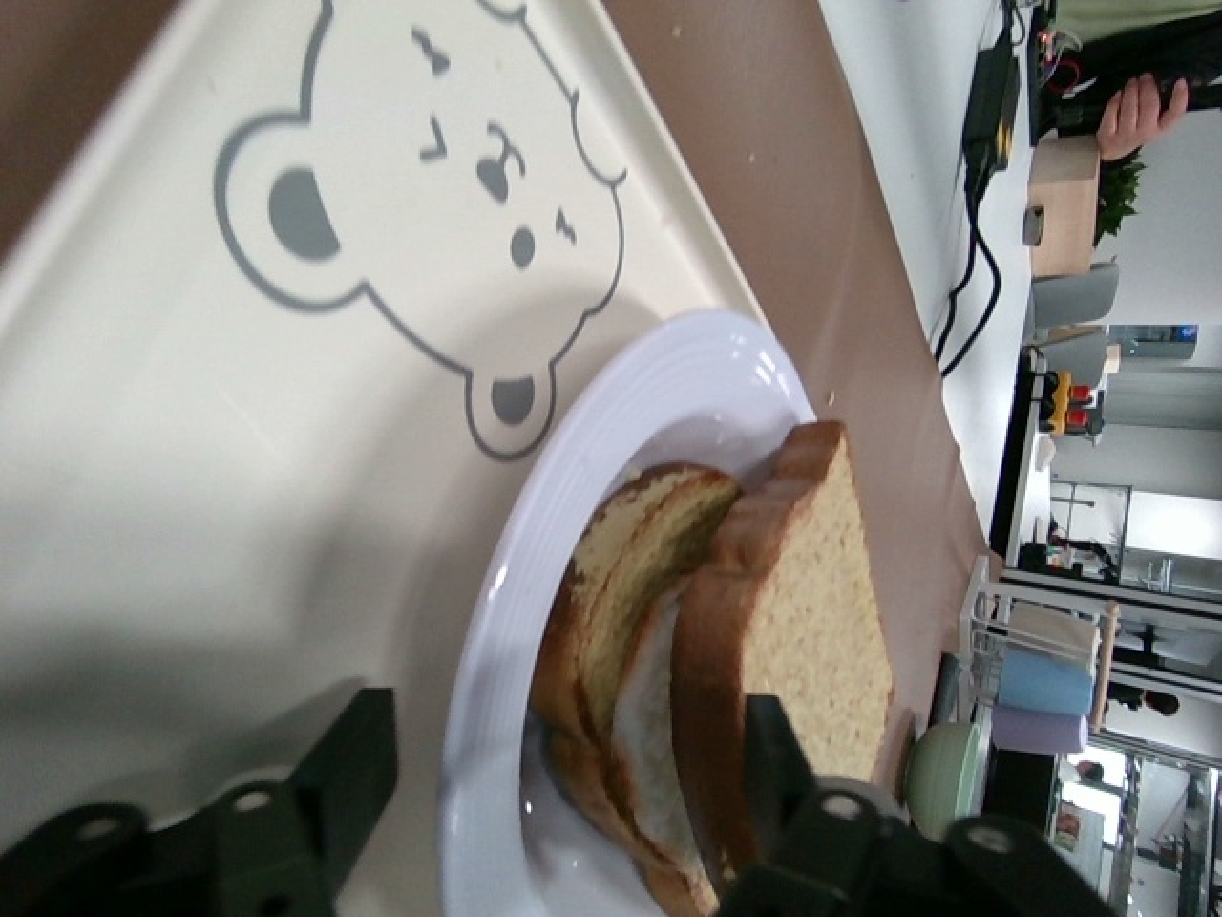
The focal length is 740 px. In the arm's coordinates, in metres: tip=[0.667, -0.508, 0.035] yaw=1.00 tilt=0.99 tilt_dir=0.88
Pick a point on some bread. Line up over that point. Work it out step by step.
Bread: pixel (778, 616)
Spot straight below the gripper: (451, 703)
Offset right in the picture ≈ 0.053 m
Offset up in the picture ≈ 0.017 m
Picture right, in the arm's axes = (cos(yaw), sin(yaw)) = (cos(1.00), sin(1.00)) = (0.540, 0.841)
Picture up, in the arm's axes = (-sin(yaw), cos(yaw)) = (-0.841, 0.540)
Move = offset right × picture right + offset up × picture up = 0.053 × (0.540, 0.841) + 0.017 × (-0.841, 0.540) = (0.014, 0.054) m
Target = tip + move = (0.667, -0.508) + (0.014, 0.054) = (0.681, -0.454) m
Distance to move = √(0.014² + 0.054²) = 0.056 m
Lined up before the move (within 0.02 m)? 0.056 ≥ 0.02, so no
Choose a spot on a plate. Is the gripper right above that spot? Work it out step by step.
Plate: pixel (707, 390)
Spot straight below the gripper: (451, 703)
Offset right in the picture ≈ 0.078 m
Offset up in the picture ≈ 0.073 m
Picture right, in the arm's axes = (cos(yaw), sin(yaw)) = (cos(1.00), sin(1.00)) = (0.540, 0.841)
Picture up, in the arm's axes = (-sin(yaw), cos(yaw)) = (-0.841, 0.540)
Move = offset right × picture right + offset up × picture up = 0.078 × (0.540, 0.841) + 0.073 × (-0.841, 0.540) = (-0.019, 0.105) m
Target = tip + move = (0.667, -0.508) + (-0.019, 0.105) = (0.648, -0.403) m
Distance to move = √((-0.019)² + 0.105²) = 0.107 m
Lined up (within 0.02 m)? 0.107 ≥ 0.02, so no
